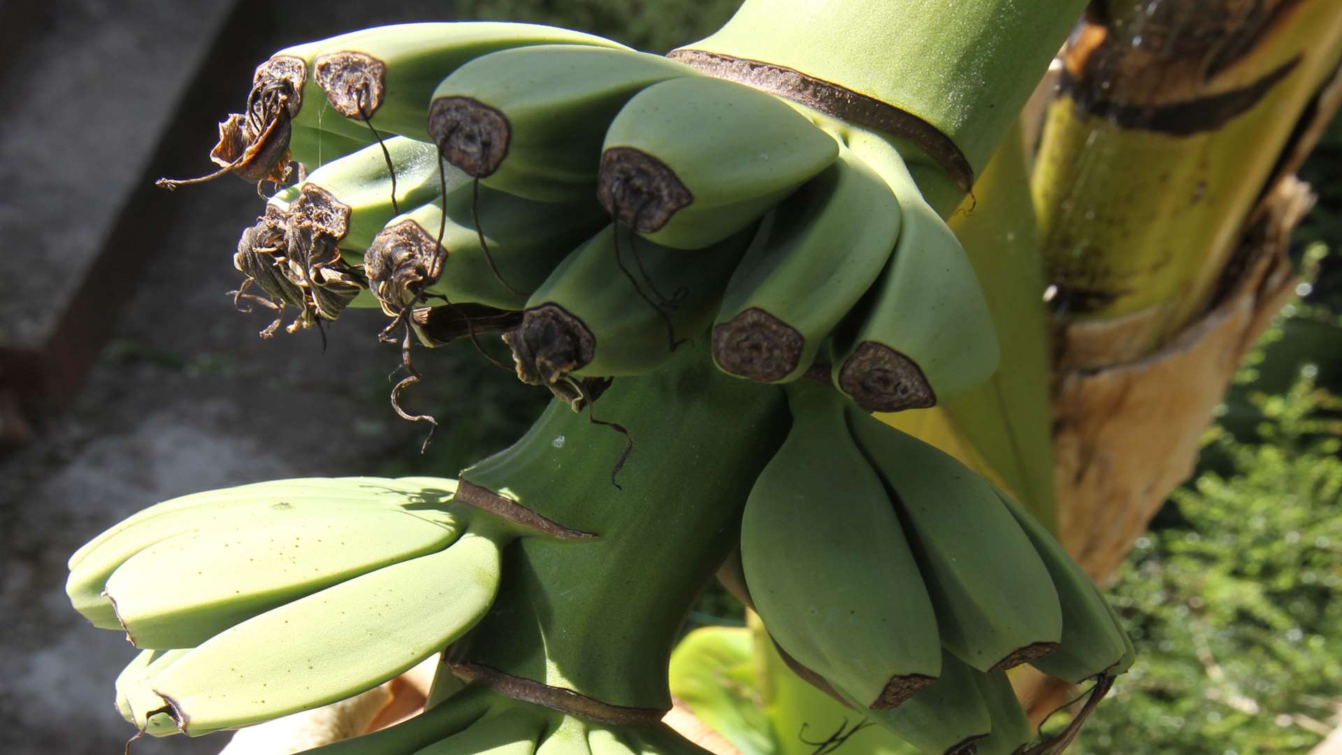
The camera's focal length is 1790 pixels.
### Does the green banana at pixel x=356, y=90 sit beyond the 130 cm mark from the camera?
no

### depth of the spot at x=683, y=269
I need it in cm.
63.3 cm

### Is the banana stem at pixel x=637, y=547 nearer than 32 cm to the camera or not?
no

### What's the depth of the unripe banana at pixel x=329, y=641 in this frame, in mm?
651 mm

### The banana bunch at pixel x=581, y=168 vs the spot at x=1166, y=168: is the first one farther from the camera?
no

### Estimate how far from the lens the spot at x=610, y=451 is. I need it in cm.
71.5 cm

